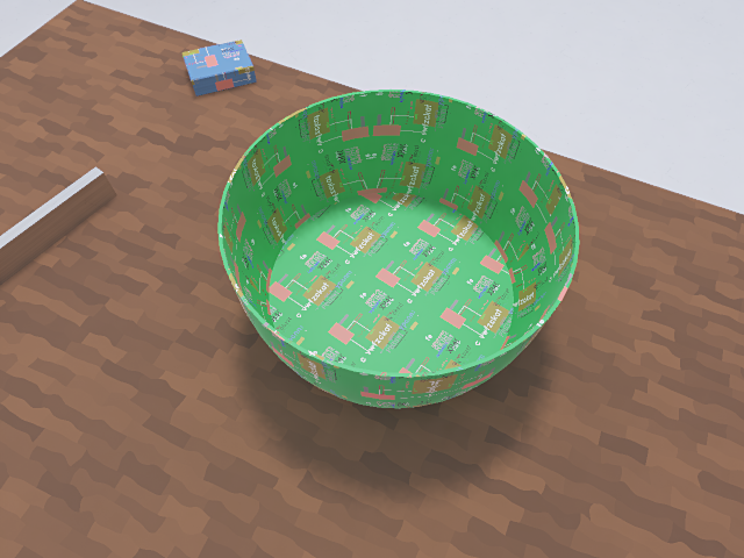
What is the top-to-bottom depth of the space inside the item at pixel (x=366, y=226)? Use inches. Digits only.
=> 3.2
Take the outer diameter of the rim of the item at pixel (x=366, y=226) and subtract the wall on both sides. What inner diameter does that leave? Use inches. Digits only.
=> 7.3
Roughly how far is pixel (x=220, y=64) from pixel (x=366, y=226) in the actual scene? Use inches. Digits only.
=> 8.0
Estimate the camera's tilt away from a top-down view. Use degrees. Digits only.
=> 31
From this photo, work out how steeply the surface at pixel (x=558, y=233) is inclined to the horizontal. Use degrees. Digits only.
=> 88
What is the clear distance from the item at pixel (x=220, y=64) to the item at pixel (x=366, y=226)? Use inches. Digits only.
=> 5.8
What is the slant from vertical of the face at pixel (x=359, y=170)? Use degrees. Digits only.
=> 14
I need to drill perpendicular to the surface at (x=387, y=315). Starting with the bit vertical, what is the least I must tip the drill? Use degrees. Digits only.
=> 0
